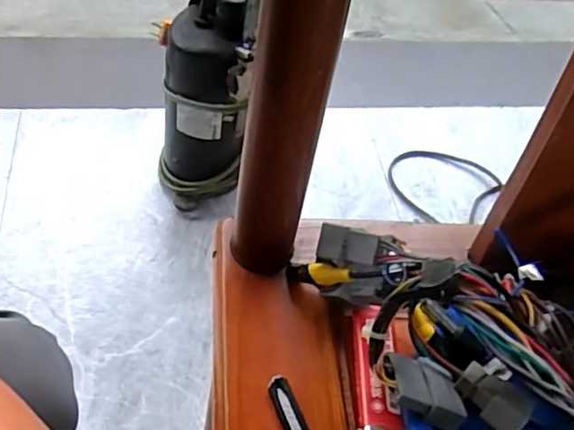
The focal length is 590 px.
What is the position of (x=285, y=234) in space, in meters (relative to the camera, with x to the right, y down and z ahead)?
(-0.002, 0.010, 0.330)

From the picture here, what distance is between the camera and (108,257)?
789 mm

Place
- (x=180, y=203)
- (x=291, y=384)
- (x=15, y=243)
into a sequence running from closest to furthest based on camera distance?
1. (x=291, y=384)
2. (x=15, y=243)
3. (x=180, y=203)

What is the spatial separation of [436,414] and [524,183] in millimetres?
126

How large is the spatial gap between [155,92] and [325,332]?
34.04 inches

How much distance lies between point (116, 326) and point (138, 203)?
0.196 meters

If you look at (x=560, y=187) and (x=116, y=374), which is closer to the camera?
(x=560, y=187)

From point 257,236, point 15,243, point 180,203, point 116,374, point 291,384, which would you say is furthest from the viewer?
point 180,203

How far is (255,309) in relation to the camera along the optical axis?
33.1 centimetres

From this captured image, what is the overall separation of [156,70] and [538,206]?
87.4 centimetres

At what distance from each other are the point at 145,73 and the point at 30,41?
0.755 ft

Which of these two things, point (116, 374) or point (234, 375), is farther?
point (116, 374)

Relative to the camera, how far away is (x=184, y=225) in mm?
853

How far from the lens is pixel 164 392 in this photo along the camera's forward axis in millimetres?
708

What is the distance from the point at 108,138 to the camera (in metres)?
0.933

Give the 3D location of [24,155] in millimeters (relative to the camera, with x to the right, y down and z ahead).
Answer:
(-412, -93, 878)

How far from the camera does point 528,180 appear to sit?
32.0cm

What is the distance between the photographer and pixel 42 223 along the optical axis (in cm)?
80.9

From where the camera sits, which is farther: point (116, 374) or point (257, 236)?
point (116, 374)

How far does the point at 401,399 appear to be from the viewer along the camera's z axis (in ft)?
0.940

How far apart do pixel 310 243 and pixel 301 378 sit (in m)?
0.086

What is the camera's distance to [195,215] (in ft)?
2.818

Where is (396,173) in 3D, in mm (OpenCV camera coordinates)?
(174, -69, 991)
